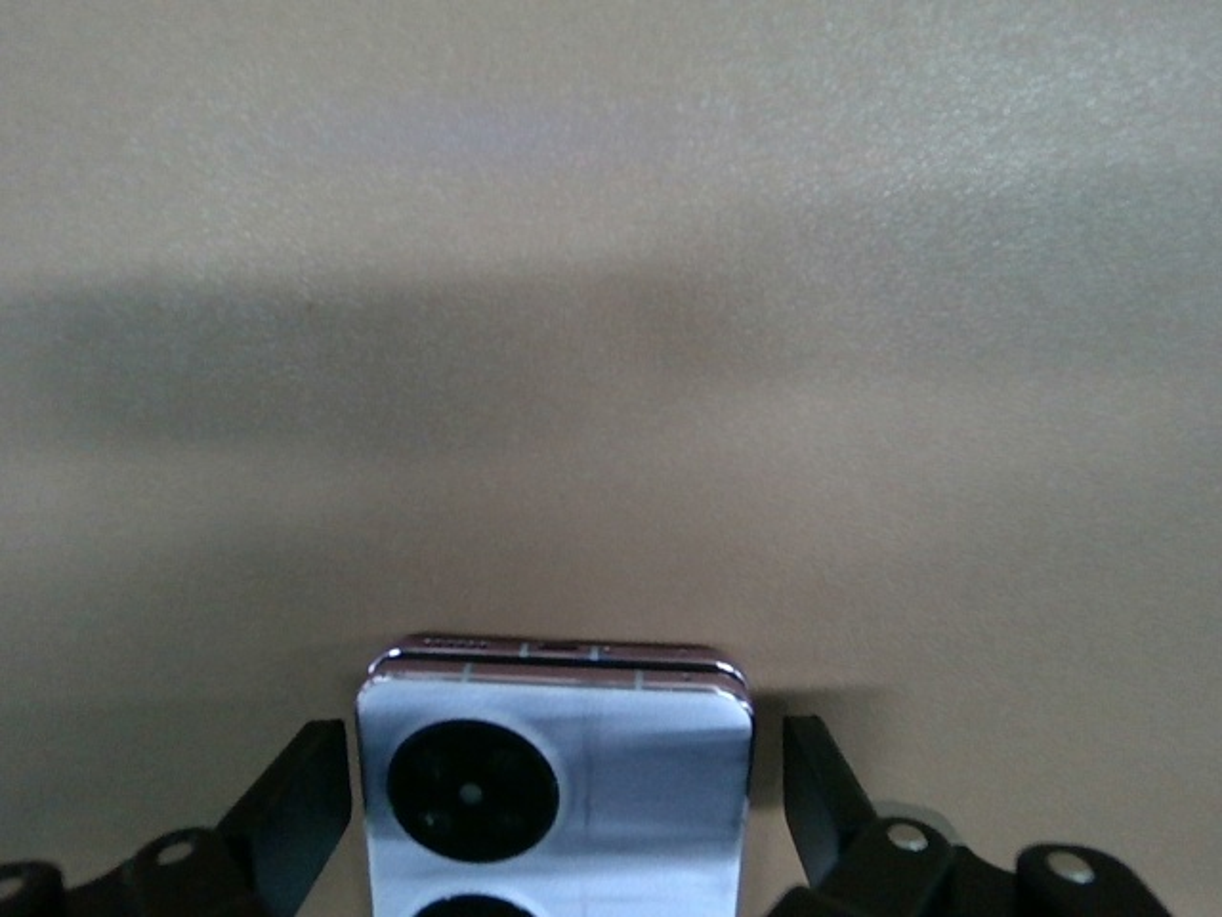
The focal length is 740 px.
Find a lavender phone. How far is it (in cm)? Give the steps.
Position in the image: (556, 805)
Edges: (363, 775), (747, 775)
Apparent size = 747 − 363 = 384 px
True size ≈ 6.9 cm
Distance = focal length × true size ÷ apparent size = 740 × 6.9 ÷ 384 = 13.3 cm
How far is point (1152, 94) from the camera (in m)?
0.11
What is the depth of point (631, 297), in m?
0.12
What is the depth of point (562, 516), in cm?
13.5
